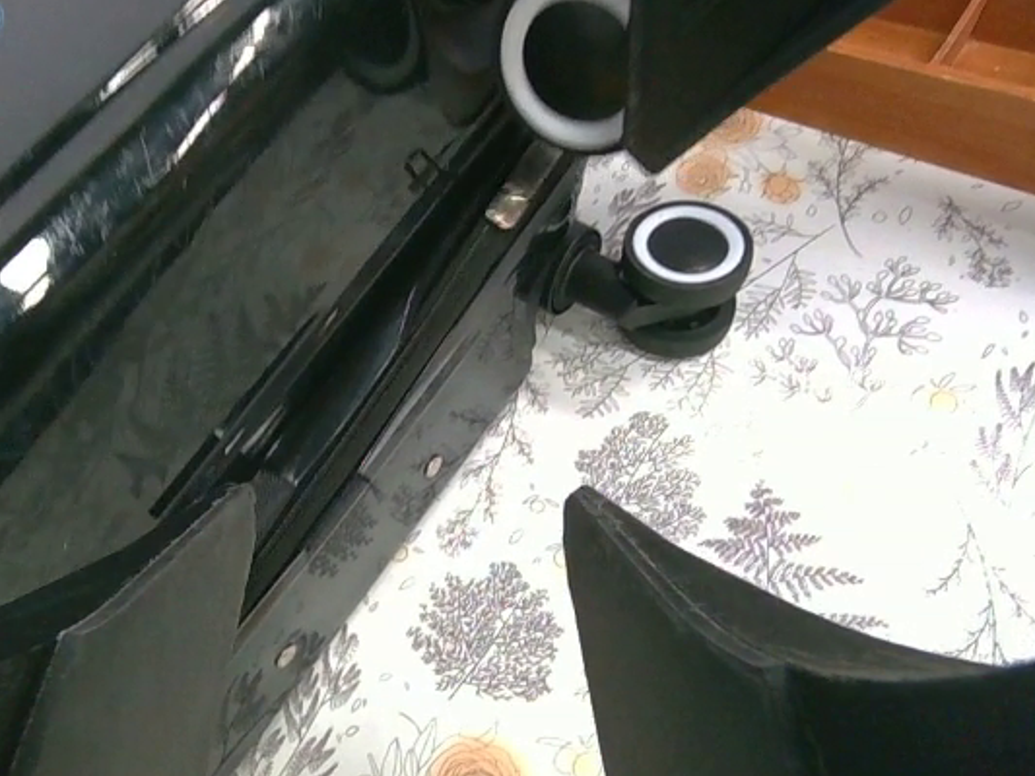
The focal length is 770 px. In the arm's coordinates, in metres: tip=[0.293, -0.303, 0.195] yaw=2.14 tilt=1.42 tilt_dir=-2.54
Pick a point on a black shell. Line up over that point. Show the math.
Black shell: at (92, 222)
Spot straight below the gripper: (489, 673)
Offset right in the picture ≈ -0.055 m
Offset up in the picture ≈ 0.047 m
Picture right, in the arm's axes = (cos(yaw), sin(yaw)) = (cos(2.14), sin(2.14)) = (-0.539, 0.842)
Picture up, in the arm's axes = (-sin(yaw), cos(yaw)) = (-0.842, -0.539)
Move = offset right · picture right + offset up · picture up = -0.055 · (-0.539, 0.842) + 0.047 · (-0.842, -0.539) = (-0.010, -0.072) m
New position = tip + move = (0.293, -0.303) + (-0.010, -0.072) = (0.283, -0.375) m
Distance to move = √((-0.010)² + (-0.072)²) = 0.073 m
Lined up already (within 0.02 m)? 0.073 ≥ 0.02, so no
